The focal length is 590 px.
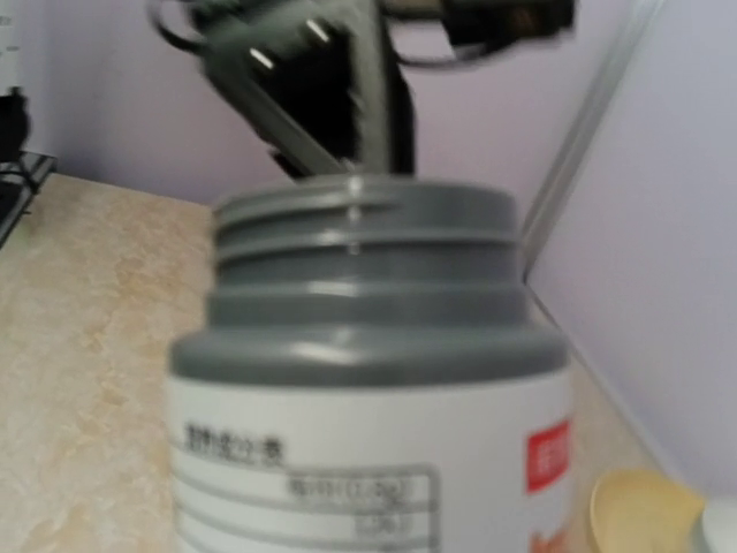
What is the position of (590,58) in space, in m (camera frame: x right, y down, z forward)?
(0.347, -0.334, 0.833)

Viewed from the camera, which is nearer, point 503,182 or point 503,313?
point 503,313

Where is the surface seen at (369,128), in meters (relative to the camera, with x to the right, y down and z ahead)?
(0.002, -0.046, 0.178)

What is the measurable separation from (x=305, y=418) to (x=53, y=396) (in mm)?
425

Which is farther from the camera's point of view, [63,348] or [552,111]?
[552,111]

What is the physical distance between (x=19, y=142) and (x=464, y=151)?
0.61 m

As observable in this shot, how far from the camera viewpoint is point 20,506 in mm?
319

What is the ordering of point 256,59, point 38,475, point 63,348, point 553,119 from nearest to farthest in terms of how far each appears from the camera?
point 256,59 < point 38,475 < point 63,348 < point 553,119

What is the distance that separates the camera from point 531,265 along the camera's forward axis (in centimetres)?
97.0

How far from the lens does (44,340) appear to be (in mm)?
448

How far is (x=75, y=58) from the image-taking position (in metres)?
0.67

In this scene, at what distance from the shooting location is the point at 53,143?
28.12 inches

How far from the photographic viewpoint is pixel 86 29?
0.65 metres

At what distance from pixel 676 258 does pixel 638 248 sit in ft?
0.23

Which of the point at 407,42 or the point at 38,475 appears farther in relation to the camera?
the point at 407,42

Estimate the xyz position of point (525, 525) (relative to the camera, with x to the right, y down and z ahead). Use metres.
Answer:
(0.017, 0.026, 0.057)

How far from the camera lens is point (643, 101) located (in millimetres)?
781

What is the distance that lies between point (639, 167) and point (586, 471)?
44.3 centimetres

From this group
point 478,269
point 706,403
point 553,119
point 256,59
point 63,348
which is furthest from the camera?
point 553,119

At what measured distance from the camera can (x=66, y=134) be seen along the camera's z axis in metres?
0.71

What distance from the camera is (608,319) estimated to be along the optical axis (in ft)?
2.53

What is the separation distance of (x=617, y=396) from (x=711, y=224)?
247mm

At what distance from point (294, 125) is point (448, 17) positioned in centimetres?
9.0
